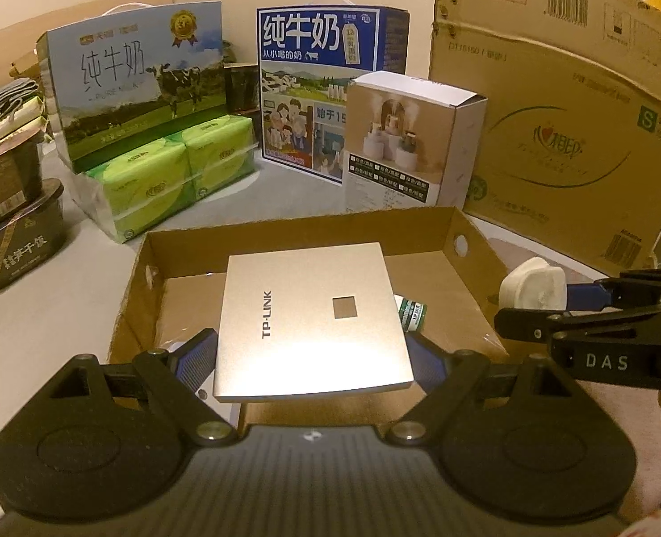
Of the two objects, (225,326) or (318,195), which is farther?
(318,195)

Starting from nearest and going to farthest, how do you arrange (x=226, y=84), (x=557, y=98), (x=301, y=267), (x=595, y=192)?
(x=301, y=267) → (x=557, y=98) → (x=595, y=192) → (x=226, y=84)

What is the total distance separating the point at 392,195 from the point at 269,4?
1171 millimetres

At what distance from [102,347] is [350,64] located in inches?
17.82

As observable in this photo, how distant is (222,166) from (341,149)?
18.4 cm

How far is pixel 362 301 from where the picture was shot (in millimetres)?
157

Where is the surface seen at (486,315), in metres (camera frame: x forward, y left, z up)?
(0.318, -0.163, -0.050)

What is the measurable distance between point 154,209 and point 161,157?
70 millimetres

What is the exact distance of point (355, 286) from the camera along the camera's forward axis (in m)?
0.162

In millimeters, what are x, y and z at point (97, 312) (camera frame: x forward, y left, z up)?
(291, 248, -50)

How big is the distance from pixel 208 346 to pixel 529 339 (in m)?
0.163

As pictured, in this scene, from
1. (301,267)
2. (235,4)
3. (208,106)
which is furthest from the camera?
(235,4)

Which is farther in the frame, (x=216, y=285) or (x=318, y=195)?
(x=318, y=195)

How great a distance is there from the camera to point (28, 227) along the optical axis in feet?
0.974

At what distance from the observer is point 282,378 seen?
0.133 metres

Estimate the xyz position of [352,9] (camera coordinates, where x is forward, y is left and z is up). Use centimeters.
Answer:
(33.9, -3.4, 33.8)

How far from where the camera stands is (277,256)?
177 mm

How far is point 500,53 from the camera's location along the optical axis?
12.47 inches

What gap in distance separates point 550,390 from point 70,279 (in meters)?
0.455

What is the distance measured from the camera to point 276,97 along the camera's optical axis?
491mm

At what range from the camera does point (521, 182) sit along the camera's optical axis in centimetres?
39.9

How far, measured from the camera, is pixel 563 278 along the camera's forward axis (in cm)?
18.4

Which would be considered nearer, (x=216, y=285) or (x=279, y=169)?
(x=216, y=285)
